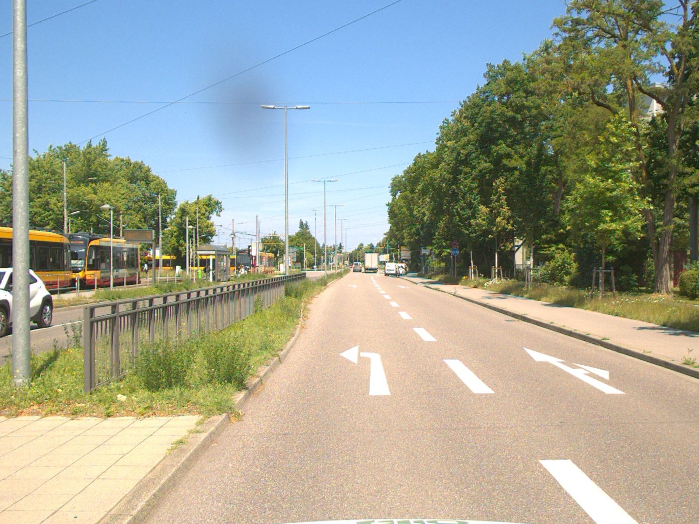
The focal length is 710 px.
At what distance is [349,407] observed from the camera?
7.67 m

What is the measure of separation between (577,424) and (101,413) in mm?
4602

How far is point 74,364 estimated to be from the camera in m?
9.43

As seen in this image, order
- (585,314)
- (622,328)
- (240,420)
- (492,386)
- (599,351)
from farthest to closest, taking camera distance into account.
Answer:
(585,314), (622,328), (599,351), (492,386), (240,420)

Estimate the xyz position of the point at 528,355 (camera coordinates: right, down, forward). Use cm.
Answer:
(313, 156, 1226)

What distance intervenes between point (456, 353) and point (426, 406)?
4829mm

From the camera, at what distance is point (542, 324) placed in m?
18.6

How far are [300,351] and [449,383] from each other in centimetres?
390

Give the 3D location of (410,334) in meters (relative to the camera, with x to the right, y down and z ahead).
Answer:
(1.37, 1.55, 15.82)

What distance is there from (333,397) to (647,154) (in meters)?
24.8

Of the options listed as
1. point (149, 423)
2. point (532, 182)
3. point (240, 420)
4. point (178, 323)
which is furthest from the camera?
point (532, 182)

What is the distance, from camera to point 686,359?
34.7 feet

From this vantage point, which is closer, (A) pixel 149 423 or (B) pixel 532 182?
(A) pixel 149 423

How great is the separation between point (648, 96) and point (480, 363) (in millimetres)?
19977

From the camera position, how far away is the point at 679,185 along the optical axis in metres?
27.4

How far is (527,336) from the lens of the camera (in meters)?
15.7

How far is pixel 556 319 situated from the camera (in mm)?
18667

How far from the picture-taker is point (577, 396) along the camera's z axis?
8.33 m

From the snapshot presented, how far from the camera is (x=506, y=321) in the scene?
19997 millimetres

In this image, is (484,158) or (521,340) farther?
(484,158)

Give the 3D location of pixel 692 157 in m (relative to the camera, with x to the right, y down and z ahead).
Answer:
(14.81, -4.30, 29.99)

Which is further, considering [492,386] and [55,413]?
[492,386]

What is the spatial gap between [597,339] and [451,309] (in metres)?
10.8
